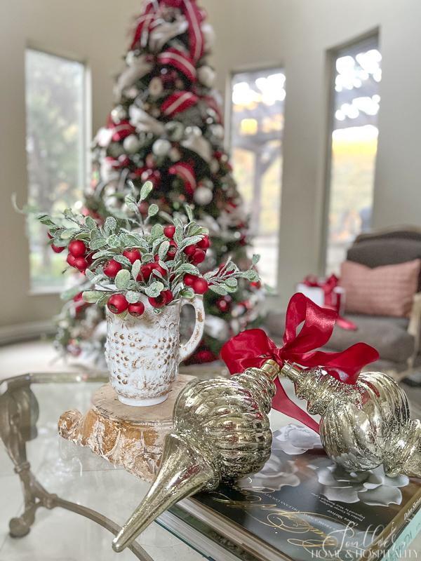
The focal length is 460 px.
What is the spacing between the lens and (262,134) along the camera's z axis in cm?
407

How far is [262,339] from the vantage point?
2.46 feet

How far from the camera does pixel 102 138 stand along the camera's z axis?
243 cm

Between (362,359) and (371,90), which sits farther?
(371,90)

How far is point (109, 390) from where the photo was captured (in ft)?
2.75

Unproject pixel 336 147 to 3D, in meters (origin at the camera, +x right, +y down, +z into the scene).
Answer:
(1.02, -1.08, 3.73)

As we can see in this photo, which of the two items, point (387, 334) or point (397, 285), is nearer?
point (387, 334)

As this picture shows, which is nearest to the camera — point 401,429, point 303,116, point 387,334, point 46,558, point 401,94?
point 401,429

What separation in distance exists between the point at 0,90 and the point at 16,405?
2819mm

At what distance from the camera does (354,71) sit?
3.54 m

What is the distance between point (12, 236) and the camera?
11.2 feet

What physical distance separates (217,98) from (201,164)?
0.38 meters

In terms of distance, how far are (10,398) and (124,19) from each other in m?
3.60

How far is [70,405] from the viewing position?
129 cm

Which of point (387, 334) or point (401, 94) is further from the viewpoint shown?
point (401, 94)

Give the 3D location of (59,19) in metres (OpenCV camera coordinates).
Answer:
(-1.16, -2.00, 3.54)

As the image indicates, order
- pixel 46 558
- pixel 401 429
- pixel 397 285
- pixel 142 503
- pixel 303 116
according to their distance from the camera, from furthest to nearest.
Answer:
pixel 303 116, pixel 397 285, pixel 46 558, pixel 401 429, pixel 142 503

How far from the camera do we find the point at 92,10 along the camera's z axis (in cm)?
368

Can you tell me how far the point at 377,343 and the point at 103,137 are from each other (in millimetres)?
1701

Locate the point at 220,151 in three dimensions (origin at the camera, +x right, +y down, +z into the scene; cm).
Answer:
(5, -68, 241)

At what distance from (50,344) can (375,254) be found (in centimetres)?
234

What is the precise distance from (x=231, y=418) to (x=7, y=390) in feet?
3.04

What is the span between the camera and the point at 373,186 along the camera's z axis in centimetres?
331
